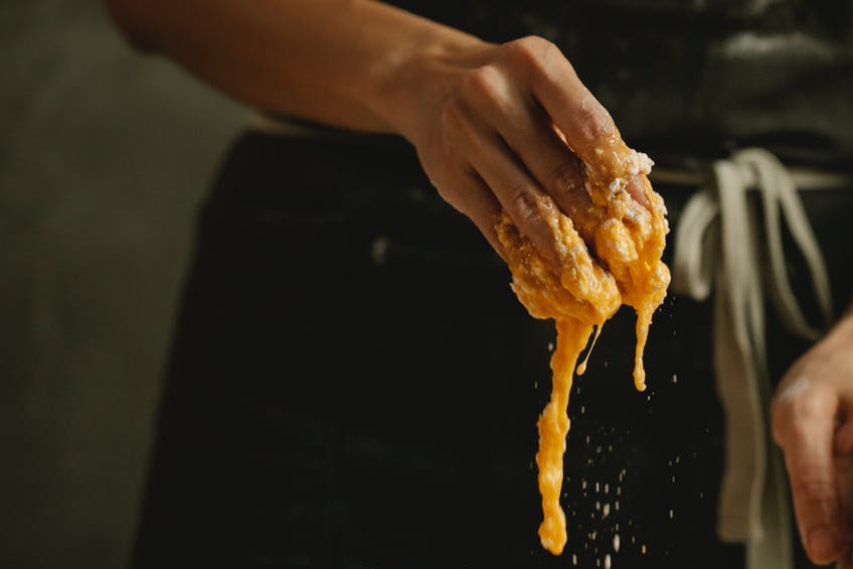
The dough mixture at pixel x=590, y=290 sits 3.1 ft from the camera.
Ranking the spot at pixel x=676, y=350 and the spot at pixel x=569, y=337 by depth, the farther comes out as the spot at pixel x=676, y=350.
Looking through the camera, the apron tie at pixel x=741, y=332 is about 4.1 ft away.
In the real scene, the spot at pixel x=569, y=337 and the dough mixture at pixel x=590, y=290 are separated by 0.3 ft, point to point.
A straight line from the apron tie at pixel x=741, y=332 to the spot at pixel x=612, y=513 would be 0.5 ft long.
